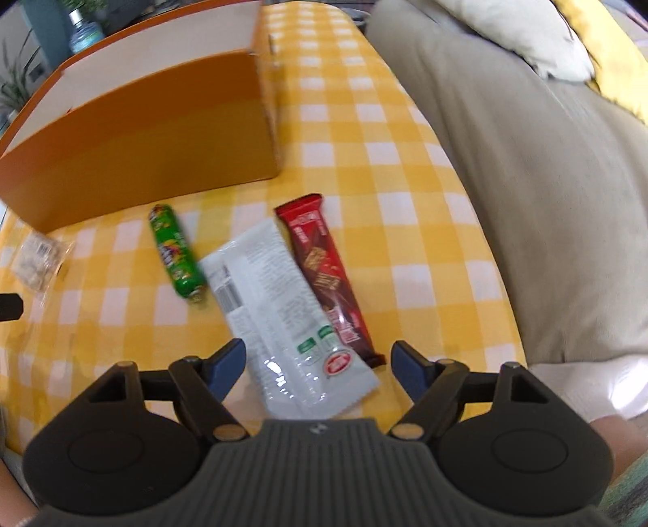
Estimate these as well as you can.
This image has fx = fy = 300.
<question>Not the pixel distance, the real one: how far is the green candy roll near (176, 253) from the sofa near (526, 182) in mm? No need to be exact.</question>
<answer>381</answer>
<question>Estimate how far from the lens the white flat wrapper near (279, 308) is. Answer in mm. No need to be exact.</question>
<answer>175</answer>
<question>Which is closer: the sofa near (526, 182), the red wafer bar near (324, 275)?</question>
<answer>red wafer bar</answer>
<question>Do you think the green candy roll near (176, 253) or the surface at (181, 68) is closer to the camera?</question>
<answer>surface at (181, 68)</answer>
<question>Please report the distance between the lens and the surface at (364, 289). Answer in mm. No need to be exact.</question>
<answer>195</answer>
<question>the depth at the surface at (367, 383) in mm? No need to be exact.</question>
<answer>147</answer>
